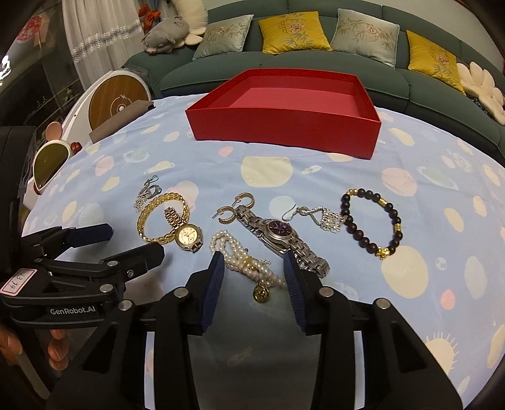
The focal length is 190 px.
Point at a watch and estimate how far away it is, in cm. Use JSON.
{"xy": [277, 235], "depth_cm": 14.2}
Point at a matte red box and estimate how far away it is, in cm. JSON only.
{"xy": [318, 124], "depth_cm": 18.6}
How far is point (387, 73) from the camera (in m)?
0.56
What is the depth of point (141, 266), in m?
0.10
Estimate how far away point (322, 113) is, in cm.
17.4
